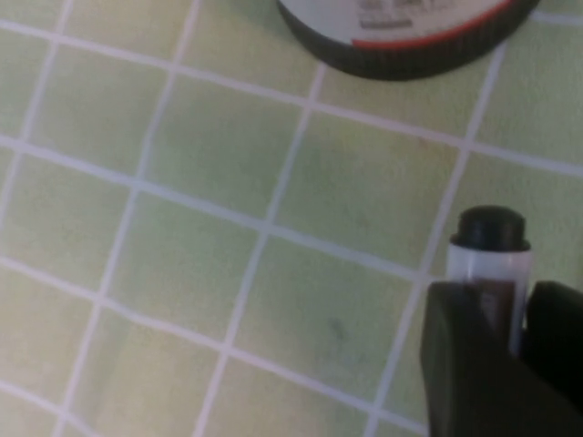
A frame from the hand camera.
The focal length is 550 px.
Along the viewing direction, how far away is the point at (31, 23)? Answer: About 201 mm
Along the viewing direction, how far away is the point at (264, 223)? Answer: About 172 mm
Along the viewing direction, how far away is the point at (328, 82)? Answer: About 171 mm
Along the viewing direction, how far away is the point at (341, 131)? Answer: About 169 mm
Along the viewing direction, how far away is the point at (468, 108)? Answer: About 159 mm
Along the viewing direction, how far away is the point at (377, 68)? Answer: About 156 mm
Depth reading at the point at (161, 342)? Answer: About 178 mm
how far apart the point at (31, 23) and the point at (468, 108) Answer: About 156 mm
